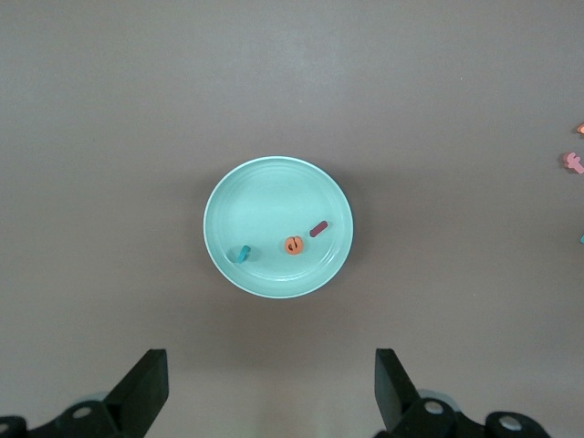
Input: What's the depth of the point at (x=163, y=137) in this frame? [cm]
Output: 45.6
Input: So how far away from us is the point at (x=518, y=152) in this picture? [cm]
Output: 46.1
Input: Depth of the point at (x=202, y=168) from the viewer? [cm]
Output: 46.8
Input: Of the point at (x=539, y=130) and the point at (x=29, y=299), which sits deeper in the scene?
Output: point at (x=29, y=299)
